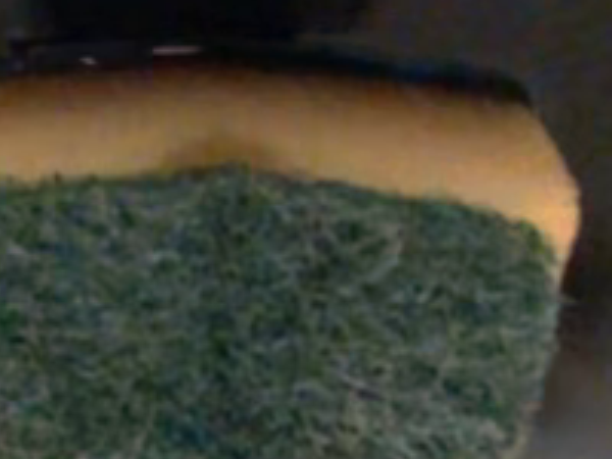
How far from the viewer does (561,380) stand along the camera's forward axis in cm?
11.3

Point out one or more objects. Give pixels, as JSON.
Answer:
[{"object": "green-faced yellow sponge", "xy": [215, 380]}]

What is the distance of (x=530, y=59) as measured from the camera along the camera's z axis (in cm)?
10.0

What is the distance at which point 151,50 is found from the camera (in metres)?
0.094

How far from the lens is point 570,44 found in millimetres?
100

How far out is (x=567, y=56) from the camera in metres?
0.100

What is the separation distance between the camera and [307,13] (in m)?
0.095
